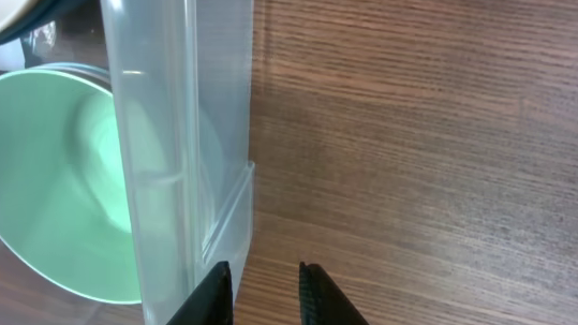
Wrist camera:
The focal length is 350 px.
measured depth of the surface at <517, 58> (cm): 16
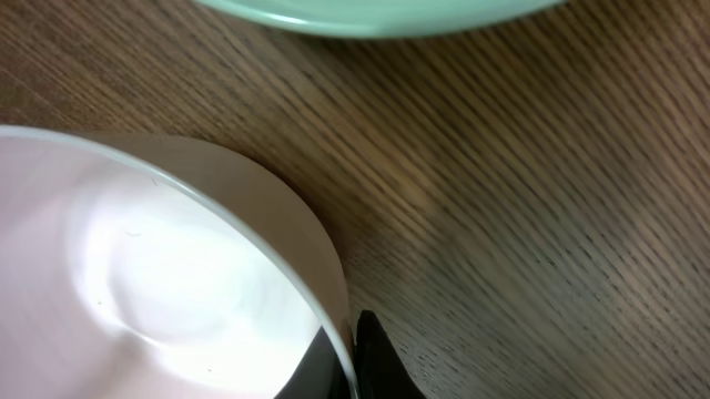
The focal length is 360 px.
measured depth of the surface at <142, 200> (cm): 11
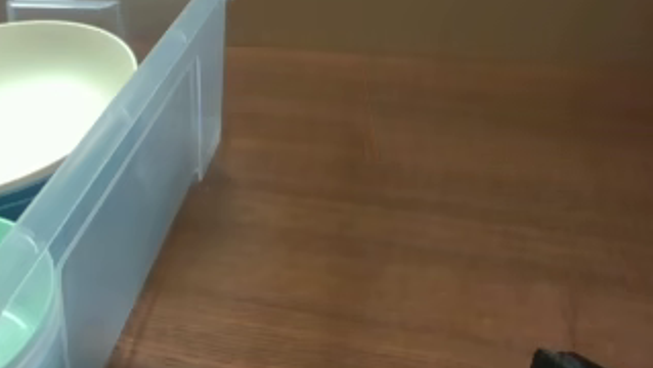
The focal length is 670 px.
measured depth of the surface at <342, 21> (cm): 61
